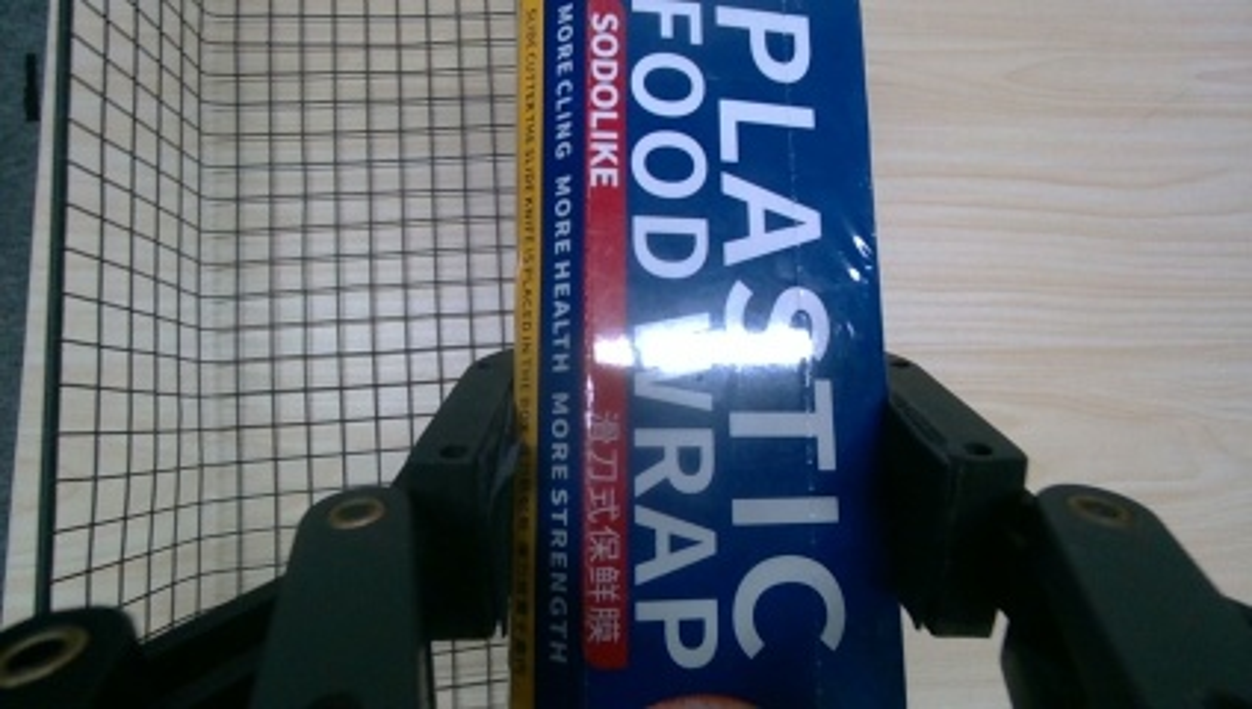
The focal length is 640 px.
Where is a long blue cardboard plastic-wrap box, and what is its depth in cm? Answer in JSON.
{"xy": [701, 598], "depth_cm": 7.8}
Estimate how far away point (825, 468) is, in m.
0.083
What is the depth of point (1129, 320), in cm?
29.0
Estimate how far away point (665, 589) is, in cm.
7.7
